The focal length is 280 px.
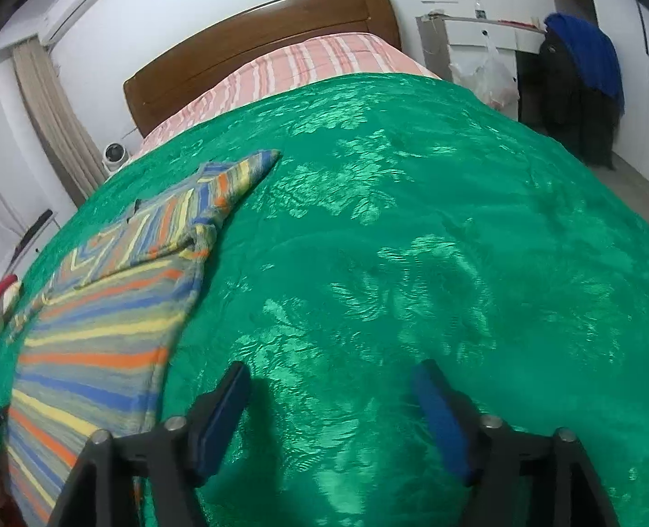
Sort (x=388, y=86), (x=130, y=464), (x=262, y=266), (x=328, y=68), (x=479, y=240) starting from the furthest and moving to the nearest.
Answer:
(x=328, y=68), (x=388, y=86), (x=262, y=266), (x=479, y=240), (x=130, y=464)

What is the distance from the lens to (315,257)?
164 mm

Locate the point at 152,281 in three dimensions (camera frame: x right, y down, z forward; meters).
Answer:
(-0.140, 0.012, 0.202)

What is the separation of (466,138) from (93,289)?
426 mm

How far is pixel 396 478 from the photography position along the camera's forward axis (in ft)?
0.245

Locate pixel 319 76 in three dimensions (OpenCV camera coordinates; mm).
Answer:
(-24, -826, 1053)

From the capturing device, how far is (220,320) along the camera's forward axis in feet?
0.502

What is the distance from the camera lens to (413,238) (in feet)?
0.493

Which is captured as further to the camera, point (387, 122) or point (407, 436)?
point (387, 122)

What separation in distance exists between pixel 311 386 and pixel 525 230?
140 mm

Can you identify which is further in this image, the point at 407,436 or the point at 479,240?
the point at 479,240

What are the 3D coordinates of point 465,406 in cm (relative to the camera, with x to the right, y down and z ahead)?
(4.4, 4.3, 7.1)

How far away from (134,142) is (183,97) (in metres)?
0.618

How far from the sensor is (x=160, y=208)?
13.47 inches

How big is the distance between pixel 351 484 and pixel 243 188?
0.267 m

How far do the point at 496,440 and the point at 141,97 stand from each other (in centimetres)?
221.6

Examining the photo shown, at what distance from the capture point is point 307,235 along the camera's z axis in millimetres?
183

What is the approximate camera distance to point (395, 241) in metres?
0.153

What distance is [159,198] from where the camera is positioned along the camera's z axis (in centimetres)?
38.5

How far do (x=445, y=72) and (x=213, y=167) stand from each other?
1.406 m

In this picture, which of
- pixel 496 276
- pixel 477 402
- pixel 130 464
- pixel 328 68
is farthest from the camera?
pixel 328 68

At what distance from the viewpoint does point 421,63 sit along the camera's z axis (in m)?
1.361

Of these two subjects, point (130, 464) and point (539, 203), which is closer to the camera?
point (130, 464)
